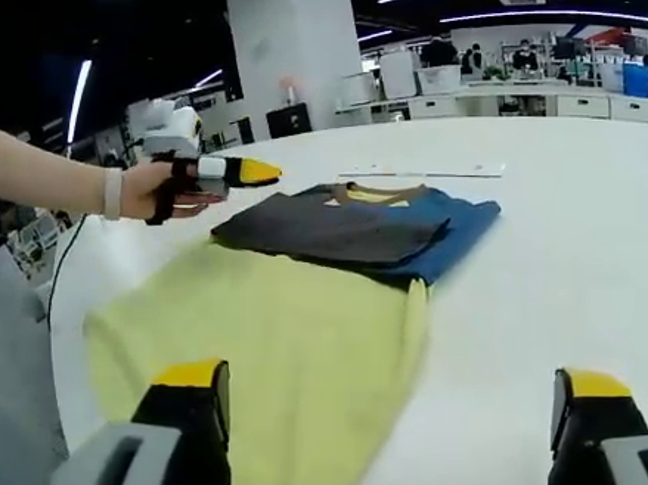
What's the depth to the spot at pixel (294, 378)? Use mm.
Answer: The spot at pixel (294, 378) has a depth from the camera of 180 mm.
Camera distance of the spot at pixel (617, 154)? Use mm.
Answer: Looking through the camera, the spot at pixel (617, 154) is about 351 mm away.
please estimate depth for the spot at pixel (312, 224)
Use mm.
Answer: The spot at pixel (312, 224) lies at roughly 371 mm from the camera.
Work out how far the spot at pixel (294, 378) is from the spot at pixel (166, 176). Use mm.
Answer: The estimated distance from the spot at pixel (166, 176) to the spot at pixel (294, 378) is 276 mm.
How far does the spot at pixel (617, 154) sit from the spot at pixel (476, 44)? Use mm.
Answer: The segment joining the spot at pixel (476, 44) and the spot at pixel (617, 154) has a length of 6476 mm.
Is the camera closer to the spot at pixel (365, 33) than to the spot at pixel (166, 176)?
Answer: no
